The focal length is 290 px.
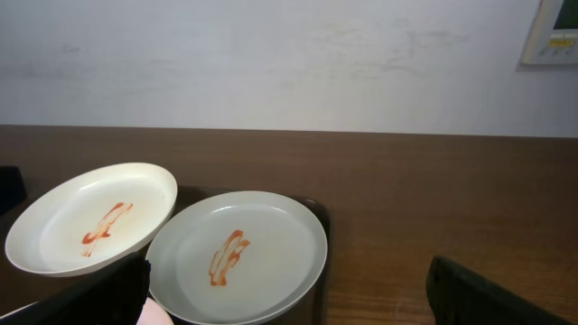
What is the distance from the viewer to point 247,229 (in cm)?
35.2

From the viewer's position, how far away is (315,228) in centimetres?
33.7

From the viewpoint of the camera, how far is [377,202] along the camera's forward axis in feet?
1.312

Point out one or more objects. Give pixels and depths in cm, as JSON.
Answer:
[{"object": "green-grey plate", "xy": [237, 255], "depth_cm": 32.0}, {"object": "back white plate", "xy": [90, 217], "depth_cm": 37.3}]

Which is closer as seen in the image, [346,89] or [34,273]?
[34,273]

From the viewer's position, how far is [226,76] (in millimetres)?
591

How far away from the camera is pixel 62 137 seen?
0.629 meters

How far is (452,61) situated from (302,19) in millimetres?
283

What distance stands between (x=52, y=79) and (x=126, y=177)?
410 mm

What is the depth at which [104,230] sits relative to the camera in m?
0.352

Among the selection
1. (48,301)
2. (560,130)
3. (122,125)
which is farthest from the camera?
(122,125)

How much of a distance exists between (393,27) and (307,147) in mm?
260

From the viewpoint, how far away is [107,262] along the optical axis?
0.985 ft

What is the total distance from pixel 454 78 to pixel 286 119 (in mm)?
328

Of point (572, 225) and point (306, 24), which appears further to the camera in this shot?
point (306, 24)

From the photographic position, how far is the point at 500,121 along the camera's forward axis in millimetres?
568

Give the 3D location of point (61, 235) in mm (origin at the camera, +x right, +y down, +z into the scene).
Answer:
(-270, 89, 349)

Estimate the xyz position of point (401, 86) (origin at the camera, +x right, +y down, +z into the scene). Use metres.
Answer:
(0.220, -0.144, 0.559)
